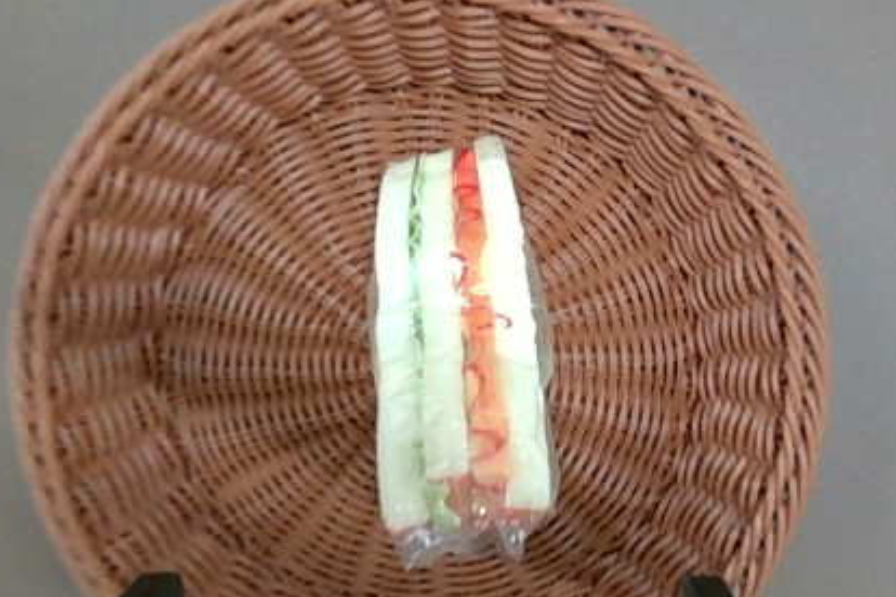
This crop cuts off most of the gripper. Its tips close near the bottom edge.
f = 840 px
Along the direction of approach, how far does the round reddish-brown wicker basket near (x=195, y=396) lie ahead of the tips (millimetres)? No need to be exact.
About 181 millimeters.
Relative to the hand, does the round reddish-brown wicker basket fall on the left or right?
Left.
